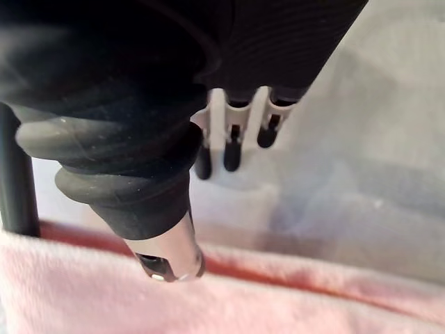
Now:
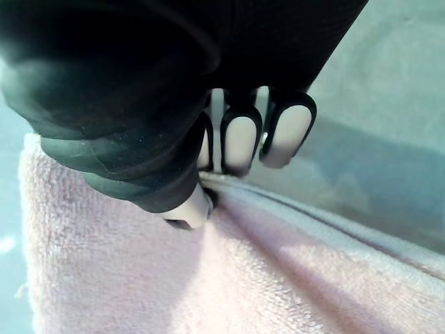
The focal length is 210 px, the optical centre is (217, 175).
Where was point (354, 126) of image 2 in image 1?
hidden
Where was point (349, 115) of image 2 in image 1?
hidden
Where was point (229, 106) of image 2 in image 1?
on the gripper
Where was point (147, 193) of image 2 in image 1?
on the gripper
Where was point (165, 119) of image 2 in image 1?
on the gripper
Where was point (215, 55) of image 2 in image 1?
on the gripper
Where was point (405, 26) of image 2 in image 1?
out of view
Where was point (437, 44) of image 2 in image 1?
out of view
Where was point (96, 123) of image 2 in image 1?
on the gripper
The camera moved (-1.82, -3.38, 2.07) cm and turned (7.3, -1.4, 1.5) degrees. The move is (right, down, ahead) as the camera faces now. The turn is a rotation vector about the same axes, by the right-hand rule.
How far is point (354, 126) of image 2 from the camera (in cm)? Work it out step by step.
Same point in image 1: hidden, so can't triangulate
Depth by eye ≈ 13.9 cm
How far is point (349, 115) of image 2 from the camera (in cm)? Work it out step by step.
Same point in image 1: hidden, so can't triangulate
Depth by eye ≈ 13.8 cm
